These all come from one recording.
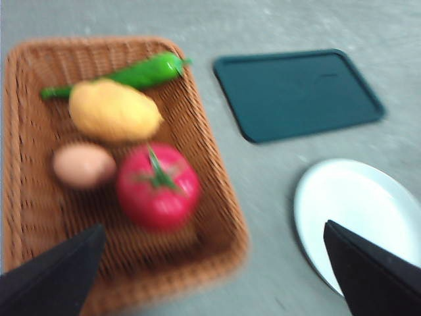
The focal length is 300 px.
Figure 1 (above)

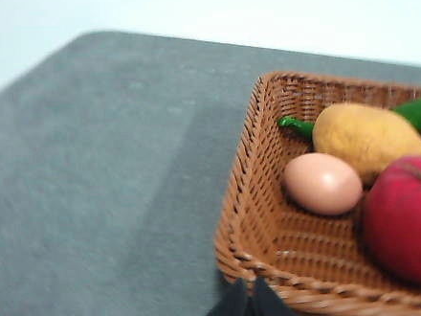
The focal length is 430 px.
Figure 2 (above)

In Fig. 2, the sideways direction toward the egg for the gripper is right.
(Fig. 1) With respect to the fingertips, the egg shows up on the left side of the frame.
